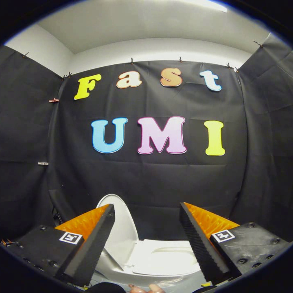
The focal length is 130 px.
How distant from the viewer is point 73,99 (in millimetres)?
1142

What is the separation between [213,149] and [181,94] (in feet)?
1.987

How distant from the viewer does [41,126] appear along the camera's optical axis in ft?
3.125

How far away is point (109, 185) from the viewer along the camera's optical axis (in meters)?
0.960

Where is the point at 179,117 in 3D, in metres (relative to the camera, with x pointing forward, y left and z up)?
(0.997, -0.257, 0.262)

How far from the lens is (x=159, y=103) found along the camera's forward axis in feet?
3.419

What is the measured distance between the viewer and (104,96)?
43.65 inches

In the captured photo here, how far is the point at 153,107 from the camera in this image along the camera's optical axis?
3.398 ft

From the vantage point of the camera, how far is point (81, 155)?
1006 millimetres

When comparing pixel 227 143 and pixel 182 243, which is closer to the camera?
pixel 182 243

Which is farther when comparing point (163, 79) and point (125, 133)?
point (163, 79)

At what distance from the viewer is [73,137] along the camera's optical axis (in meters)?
1.043

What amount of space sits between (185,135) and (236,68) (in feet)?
4.101

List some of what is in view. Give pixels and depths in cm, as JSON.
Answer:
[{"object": "booth wall", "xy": [152, 178], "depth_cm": 92.9}]

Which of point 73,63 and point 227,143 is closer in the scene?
point 227,143

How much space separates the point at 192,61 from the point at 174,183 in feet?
4.916

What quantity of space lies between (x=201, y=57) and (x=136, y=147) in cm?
150.4

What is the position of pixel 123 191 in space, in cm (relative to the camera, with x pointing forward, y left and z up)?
(94.3, 17.2, -39.1)
